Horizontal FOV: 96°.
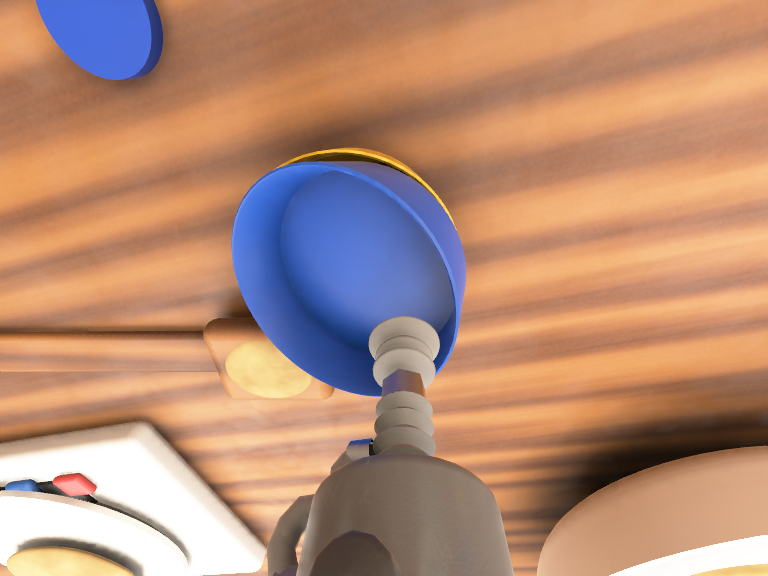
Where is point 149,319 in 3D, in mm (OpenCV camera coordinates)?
(-154, 21, 229)

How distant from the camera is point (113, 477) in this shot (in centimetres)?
28.5

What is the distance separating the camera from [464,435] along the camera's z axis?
10.84 inches

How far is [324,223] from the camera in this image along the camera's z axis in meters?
0.158

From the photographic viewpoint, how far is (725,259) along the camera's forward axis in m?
0.187

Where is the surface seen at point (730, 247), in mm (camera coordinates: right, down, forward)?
(182, -21, 184)

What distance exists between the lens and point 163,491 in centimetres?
29.3

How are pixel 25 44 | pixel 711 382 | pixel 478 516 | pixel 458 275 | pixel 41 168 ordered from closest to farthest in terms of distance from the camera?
pixel 478 516, pixel 458 275, pixel 25 44, pixel 41 168, pixel 711 382

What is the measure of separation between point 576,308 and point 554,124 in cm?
10.7

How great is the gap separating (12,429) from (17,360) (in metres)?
0.112

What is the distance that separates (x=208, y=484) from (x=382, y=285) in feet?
1.000

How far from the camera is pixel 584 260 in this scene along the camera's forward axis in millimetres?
192

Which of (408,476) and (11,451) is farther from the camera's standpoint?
(11,451)

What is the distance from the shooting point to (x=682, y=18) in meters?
0.136

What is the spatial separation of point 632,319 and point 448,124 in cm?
16.1

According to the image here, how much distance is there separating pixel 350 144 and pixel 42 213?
0.177 m

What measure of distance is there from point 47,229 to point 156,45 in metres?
0.129

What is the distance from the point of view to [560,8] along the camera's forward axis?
13.6 centimetres

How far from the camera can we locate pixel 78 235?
0.199 meters

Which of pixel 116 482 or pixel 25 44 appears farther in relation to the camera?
pixel 116 482

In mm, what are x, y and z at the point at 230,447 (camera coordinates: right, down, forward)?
(-132, 137, 299)

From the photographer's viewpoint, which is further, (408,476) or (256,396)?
(256,396)

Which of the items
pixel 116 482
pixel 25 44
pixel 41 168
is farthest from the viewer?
pixel 116 482
